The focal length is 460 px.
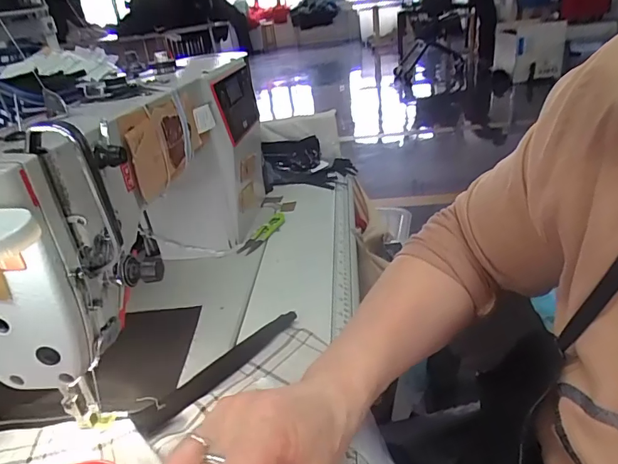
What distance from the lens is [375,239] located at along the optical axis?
837 millimetres

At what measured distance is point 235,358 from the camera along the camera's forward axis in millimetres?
412

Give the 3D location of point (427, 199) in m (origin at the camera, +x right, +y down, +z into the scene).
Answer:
(0.656, -0.182, 2.525)

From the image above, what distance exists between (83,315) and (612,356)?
12.02 inches

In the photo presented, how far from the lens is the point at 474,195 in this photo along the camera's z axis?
1.215ft

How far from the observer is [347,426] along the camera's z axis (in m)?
0.267

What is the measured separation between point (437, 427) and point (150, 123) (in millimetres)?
463

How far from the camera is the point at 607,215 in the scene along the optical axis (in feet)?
0.747

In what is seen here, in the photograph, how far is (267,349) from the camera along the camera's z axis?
0.421 m

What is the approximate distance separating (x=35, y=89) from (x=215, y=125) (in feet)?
0.587

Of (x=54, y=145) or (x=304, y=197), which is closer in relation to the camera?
(x=54, y=145)

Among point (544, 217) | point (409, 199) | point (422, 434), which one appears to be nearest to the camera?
point (544, 217)

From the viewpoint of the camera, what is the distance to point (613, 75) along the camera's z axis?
0.765ft

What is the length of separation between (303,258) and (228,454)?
36.4 centimetres

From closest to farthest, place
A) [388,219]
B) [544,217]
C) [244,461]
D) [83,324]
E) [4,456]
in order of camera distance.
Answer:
[244,461] < [544,217] < [83,324] < [4,456] < [388,219]

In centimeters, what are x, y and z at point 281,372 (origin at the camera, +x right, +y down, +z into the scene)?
(-2.4, 12.1, 39.4)

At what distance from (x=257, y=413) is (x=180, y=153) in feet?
0.893

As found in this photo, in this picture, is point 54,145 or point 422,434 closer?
point 54,145

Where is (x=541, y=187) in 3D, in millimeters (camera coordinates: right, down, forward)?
(137, -26, 269)

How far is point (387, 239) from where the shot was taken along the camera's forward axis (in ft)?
2.772

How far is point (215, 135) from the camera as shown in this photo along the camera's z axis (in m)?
0.507

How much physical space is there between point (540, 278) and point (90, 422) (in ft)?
1.198

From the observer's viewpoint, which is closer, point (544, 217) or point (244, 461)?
point (244, 461)
